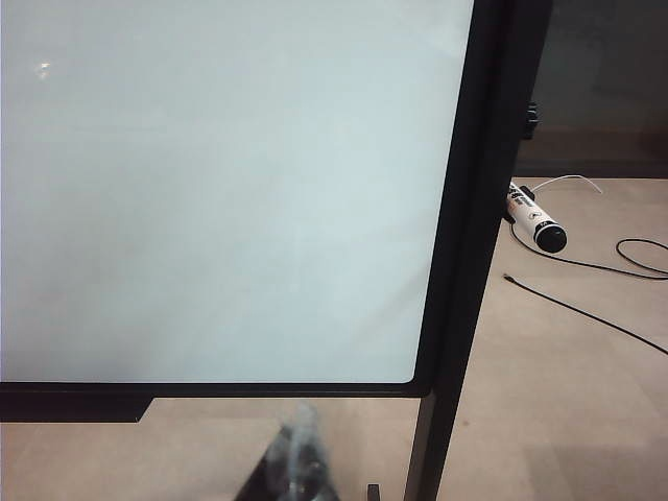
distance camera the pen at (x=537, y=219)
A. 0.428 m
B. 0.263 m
B
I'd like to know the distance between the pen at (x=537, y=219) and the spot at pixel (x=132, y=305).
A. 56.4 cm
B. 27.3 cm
B
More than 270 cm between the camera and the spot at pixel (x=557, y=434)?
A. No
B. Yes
A
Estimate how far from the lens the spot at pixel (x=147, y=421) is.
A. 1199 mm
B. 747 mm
A
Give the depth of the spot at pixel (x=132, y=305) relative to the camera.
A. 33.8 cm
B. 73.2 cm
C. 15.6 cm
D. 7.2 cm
A
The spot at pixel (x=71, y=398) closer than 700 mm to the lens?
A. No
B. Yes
B
